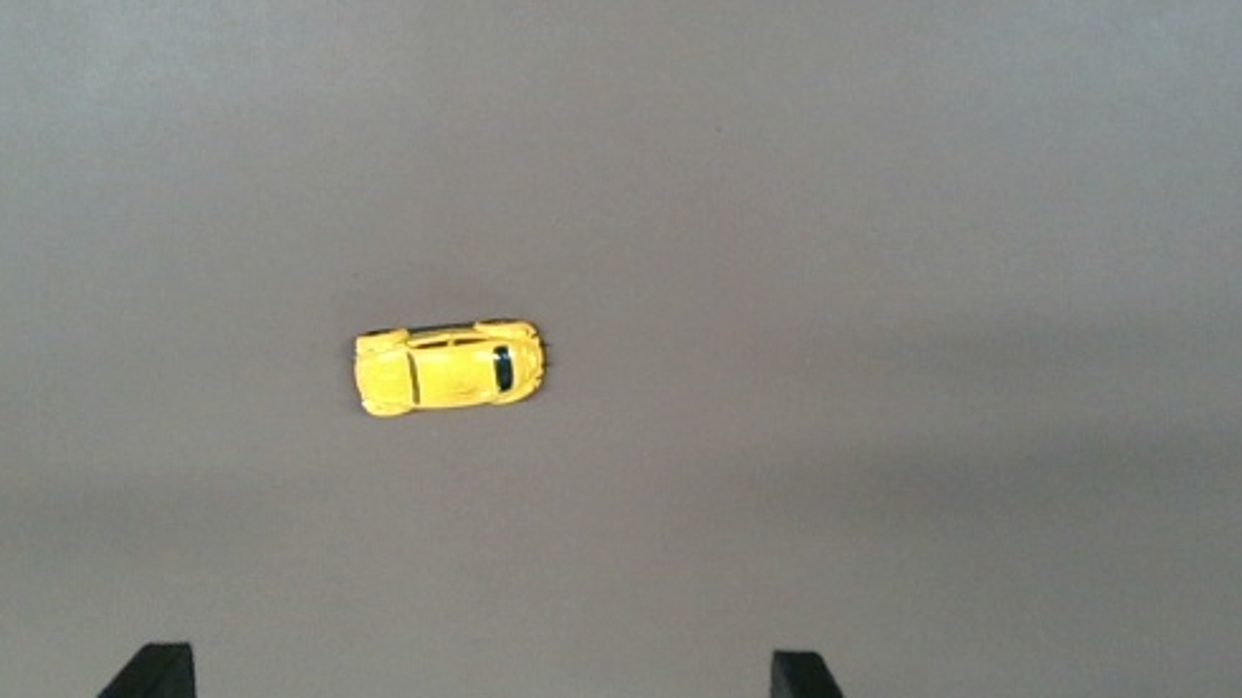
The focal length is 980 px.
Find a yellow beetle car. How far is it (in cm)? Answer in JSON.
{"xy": [451, 362], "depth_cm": 53.1}
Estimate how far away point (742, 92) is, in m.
0.531
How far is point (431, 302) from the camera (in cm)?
56.0
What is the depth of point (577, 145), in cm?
54.0
